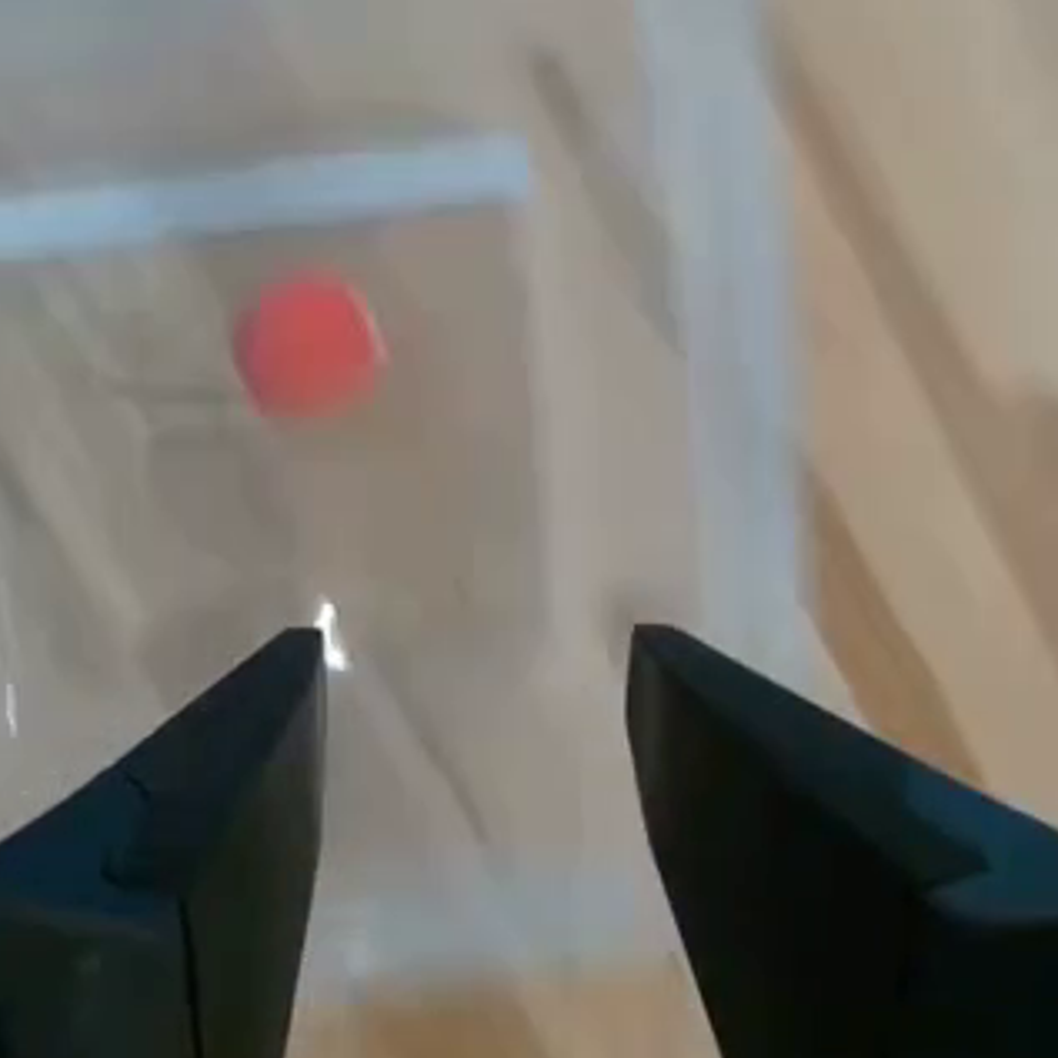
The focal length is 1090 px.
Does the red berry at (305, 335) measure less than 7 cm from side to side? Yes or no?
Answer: Yes
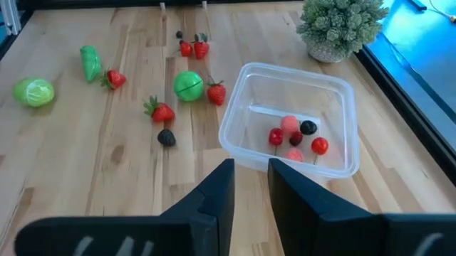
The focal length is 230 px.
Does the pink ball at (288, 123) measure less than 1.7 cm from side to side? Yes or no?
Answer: No
